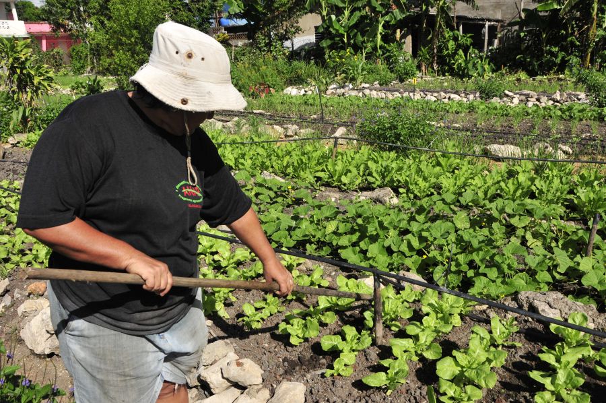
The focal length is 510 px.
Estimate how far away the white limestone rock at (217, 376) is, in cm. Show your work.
Edges: (200, 379), (238, 357)
Real size ≈ 24.0 cm
Apparent size = √((238 − 200)² + (379 − 357)²) = 44 px
Distance from the camera = focal length × real size ÷ apparent size = 510 × 24.0 ÷ 44 = 278.2 cm
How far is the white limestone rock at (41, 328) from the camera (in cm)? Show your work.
Edges: (46, 307), (45, 355)
Real size ≈ 30.6 cm
Apparent size = √((46 − 45)² + (355 − 307)²) = 48 px
Distance from the camera = focal length × real size ÷ apparent size = 510 × 30.6 ÷ 48 = 325.1 cm
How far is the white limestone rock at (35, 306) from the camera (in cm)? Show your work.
Edges: (17, 312), (48, 300)
Real size ≈ 24.0 cm
Apparent size = √((48 − 17)² + (312 − 300)²) = 33 px
Distance from the camera = focal length × real size ÷ apparent size = 510 × 24.0 ÷ 33 = 370.9 cm
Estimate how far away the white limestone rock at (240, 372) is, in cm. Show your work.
Edges: (221, 372), (263, 372)
Real size ≈ 22.5 cm
Apparent size = 263 − 221 = 42 px
Distance from the camera = focal length × real size ÷ apparent size = 510 × 22.5 ÷ 42 = 273.2 cm
